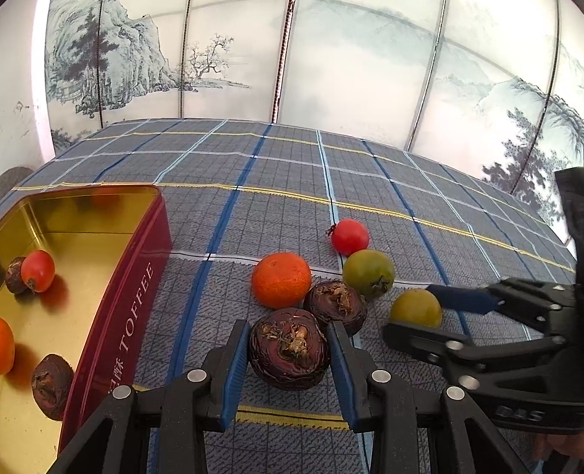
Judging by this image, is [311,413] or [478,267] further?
[478,267]

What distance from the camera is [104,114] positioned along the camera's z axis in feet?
3.092

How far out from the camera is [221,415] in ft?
0.184

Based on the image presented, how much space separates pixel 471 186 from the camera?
48.2cm

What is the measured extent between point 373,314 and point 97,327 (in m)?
0.166

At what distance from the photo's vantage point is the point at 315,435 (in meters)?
0.098

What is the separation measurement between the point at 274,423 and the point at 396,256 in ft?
0.586

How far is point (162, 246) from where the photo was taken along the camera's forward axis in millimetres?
168

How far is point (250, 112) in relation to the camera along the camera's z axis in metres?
0.859

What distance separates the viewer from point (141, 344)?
0.122m

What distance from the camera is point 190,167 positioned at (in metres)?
0.309

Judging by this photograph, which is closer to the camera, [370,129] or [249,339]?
[249,339]

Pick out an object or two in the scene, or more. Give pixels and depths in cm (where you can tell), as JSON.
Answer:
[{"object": "dark water chestnut", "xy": [289, 349]}, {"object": "yellow-green fruit", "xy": [416, 308], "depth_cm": 13.7}, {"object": "plaid tabletop", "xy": [245, 179], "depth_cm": 29.6}]

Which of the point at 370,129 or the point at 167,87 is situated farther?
the point at 167,87

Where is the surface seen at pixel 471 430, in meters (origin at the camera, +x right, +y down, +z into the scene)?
(0.051, 0.051, 0.041)

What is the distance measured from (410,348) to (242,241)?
15.0cm

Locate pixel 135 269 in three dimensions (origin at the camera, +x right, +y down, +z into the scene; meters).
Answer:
(-0.085, 0.016, 0.120)

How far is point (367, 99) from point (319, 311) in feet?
2.753
